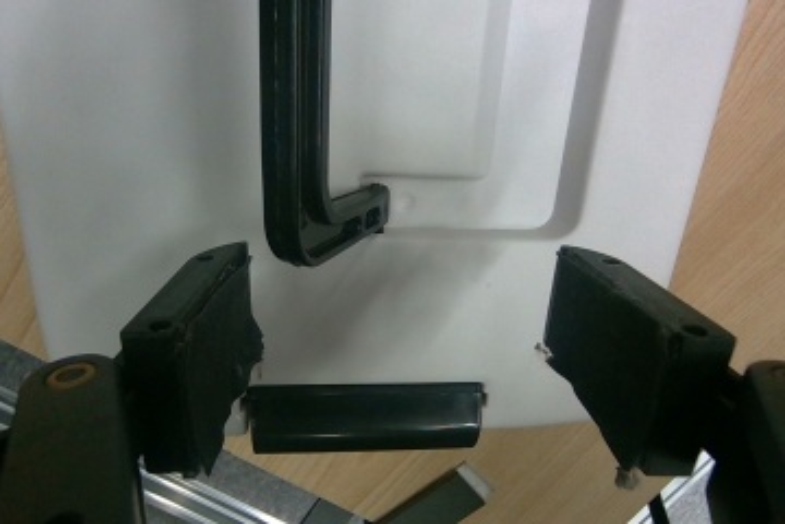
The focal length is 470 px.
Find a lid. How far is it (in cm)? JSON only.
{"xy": [147, 140], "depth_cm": 11.8}
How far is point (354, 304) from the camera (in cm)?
13.6
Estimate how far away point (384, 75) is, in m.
0.12
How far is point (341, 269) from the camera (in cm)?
13.3
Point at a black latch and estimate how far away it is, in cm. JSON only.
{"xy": [358, 418], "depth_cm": 14.2}
